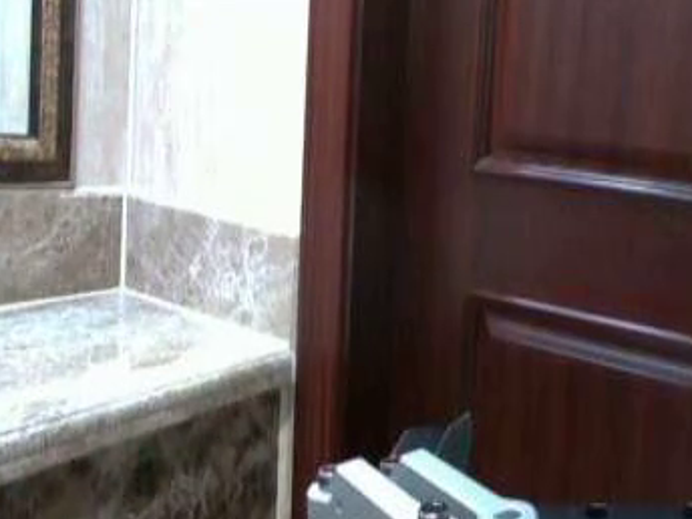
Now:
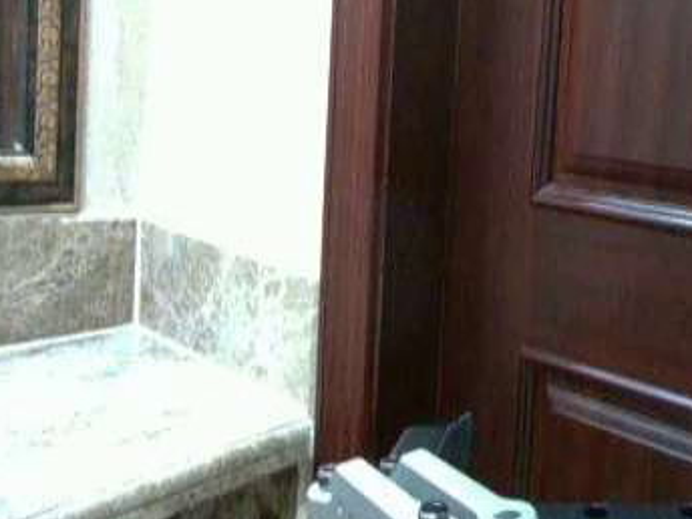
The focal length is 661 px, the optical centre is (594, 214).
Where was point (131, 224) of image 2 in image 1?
[118, 199]
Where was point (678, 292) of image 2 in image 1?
[587, 236]
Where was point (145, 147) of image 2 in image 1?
[129, 134]
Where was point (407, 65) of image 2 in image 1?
[371, 63]
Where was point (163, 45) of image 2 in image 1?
[146, 45]
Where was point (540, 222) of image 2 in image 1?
[479, 187]
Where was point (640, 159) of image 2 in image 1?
[558, 136]
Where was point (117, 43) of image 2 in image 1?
[104, 43]
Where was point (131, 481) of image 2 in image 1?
[159, 389]
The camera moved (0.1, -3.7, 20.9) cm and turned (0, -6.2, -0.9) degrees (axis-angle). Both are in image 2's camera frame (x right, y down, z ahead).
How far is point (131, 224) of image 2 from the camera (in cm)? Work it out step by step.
Same point in image 1: (118, 199)
Lens distortion: small
Corrected for the turn = (118, 199) rotated by (0, 6.2, 0.9) degrees = (219, 194)
Parallax in x = 219 - 131 = 88 px
Pixels from centre = 219 - 594 = -375 px
Depth = (focal length · move right - pixels from centre · move ahead) / parallax = (661 · 0.1 - (-375) · 20.9) / 88 = (66.1 - (-7837.5)) / 88 = 7903.6 / 88 = 89.8 cm
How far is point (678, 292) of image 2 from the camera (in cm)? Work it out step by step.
Same point in image 1: (587, 236)
Lens distortion: small, but non-square pixels can throw off triangulation
Estimated depth ≈ 66.5 cm
